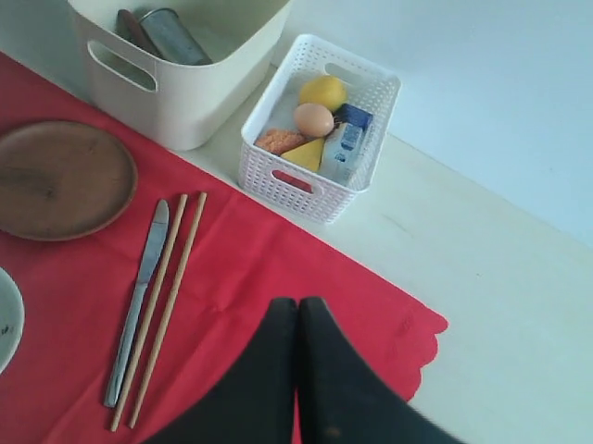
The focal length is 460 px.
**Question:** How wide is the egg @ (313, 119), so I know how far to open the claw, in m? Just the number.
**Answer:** 0.049

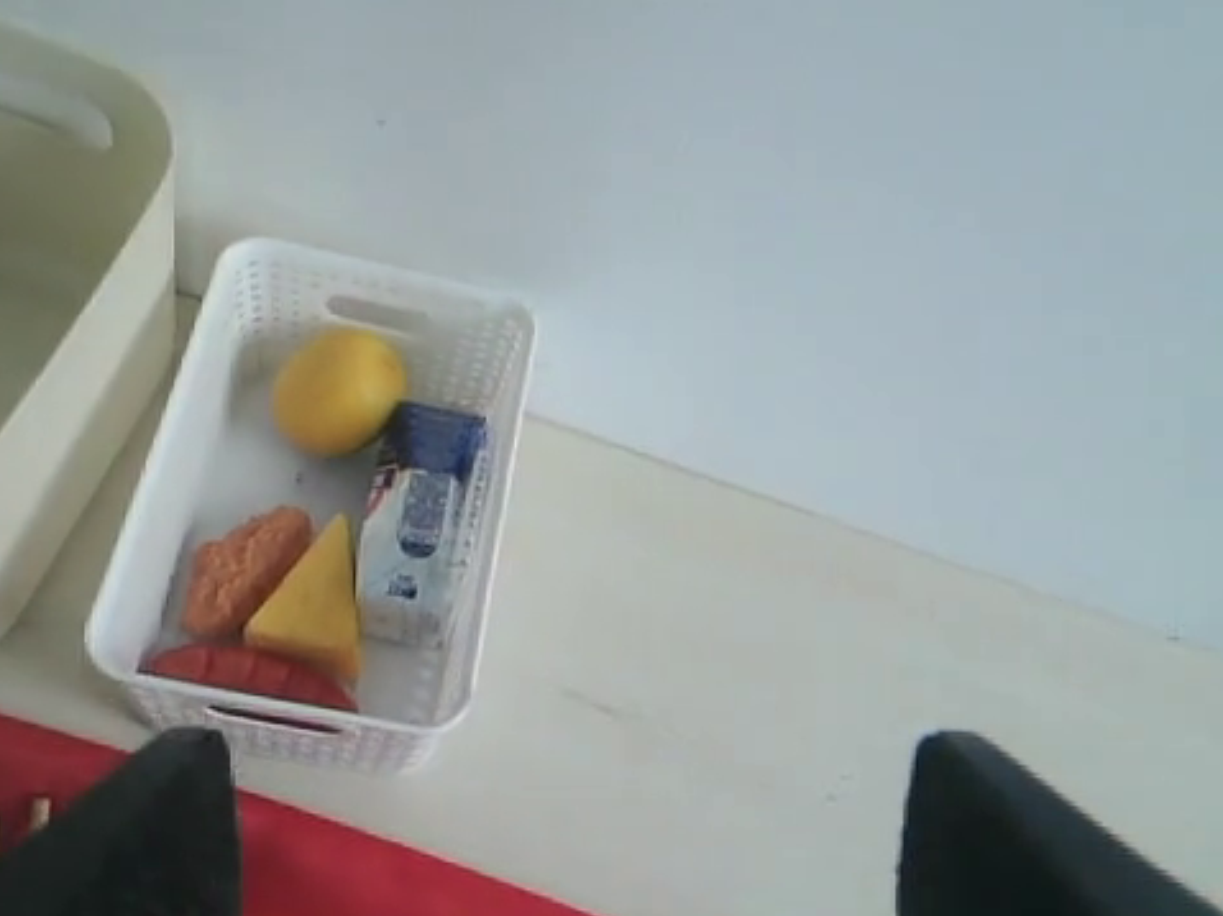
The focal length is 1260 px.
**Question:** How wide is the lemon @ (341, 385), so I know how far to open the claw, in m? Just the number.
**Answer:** 0.064

